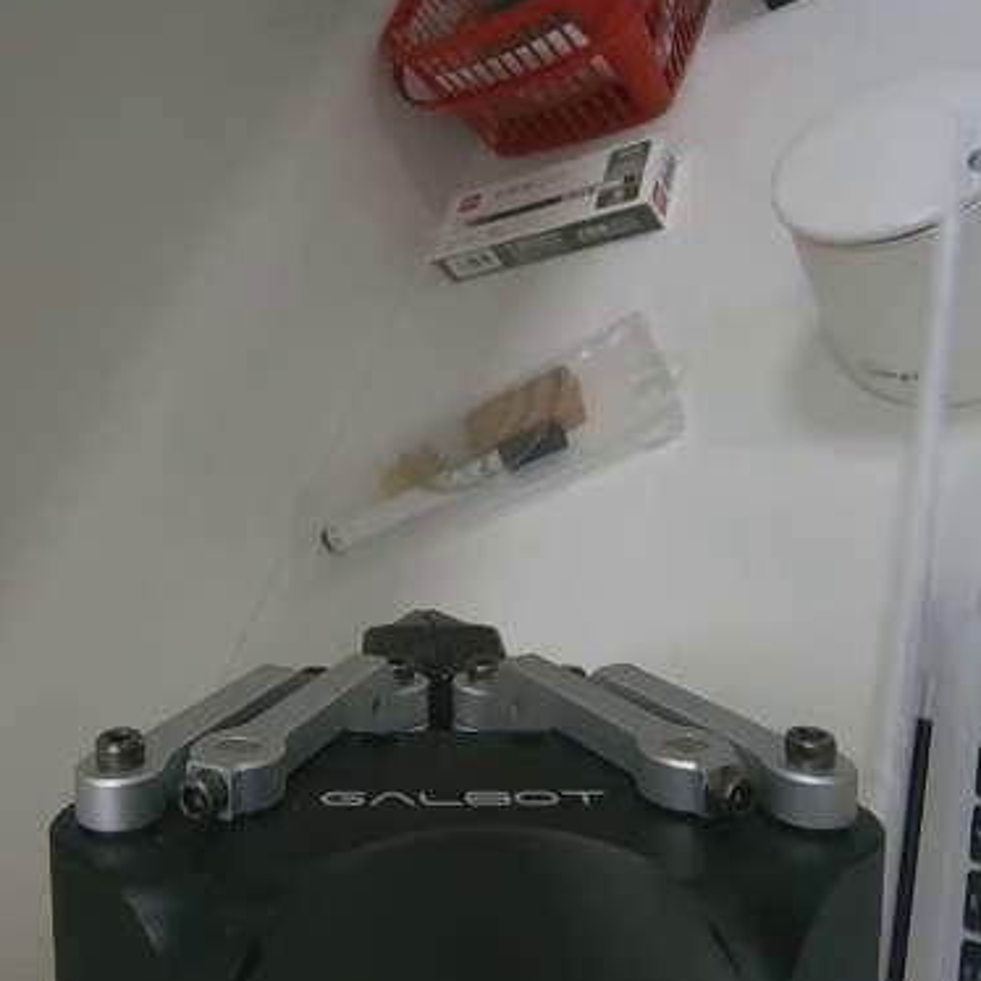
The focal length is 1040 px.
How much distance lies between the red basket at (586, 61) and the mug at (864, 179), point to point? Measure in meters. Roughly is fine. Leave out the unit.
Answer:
0.27
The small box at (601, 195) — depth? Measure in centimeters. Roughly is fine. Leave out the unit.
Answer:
58
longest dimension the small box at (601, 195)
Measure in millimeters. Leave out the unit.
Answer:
148
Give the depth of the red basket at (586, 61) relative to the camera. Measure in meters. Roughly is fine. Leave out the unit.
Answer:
0.60
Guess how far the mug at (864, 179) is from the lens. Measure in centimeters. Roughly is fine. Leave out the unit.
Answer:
36
